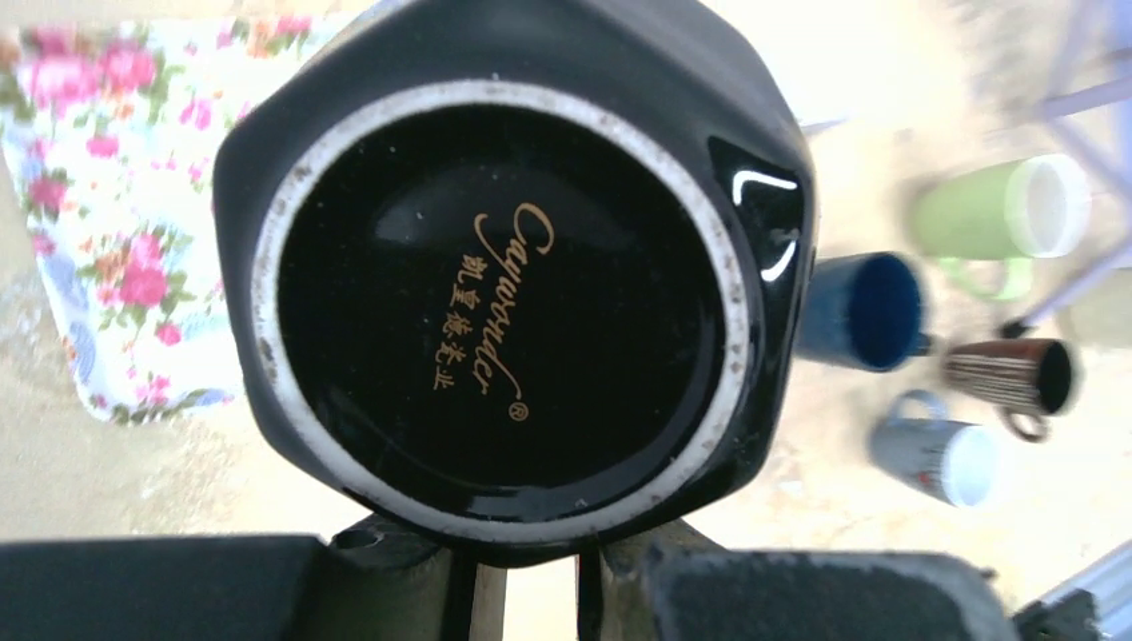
To retreat from the handle at (1004, 294), should a gripper at the image's centre head left or right in the picture?
1. right
2. left
Answer: 2
Would the dark blue mug at (863, 313) have a bigger row number than the green mug at (1004, 214) in an image array where row 0 is the top?
1. yes
2. no
Answer: 1
